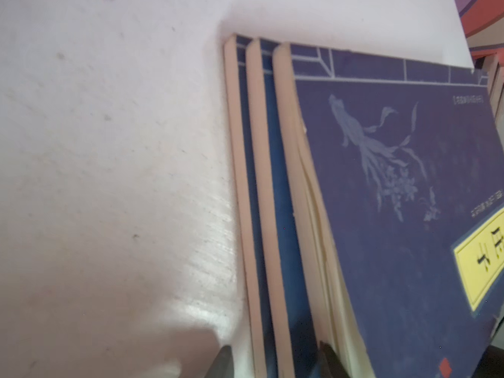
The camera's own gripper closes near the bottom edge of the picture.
In this image, the yellow label at column 490, row 247 sits on the gripper's right.
Ignoring sideways offset, the yellow label at column 490, row 247 is ahead of the fingertips along the approach axis by 0.07 m.
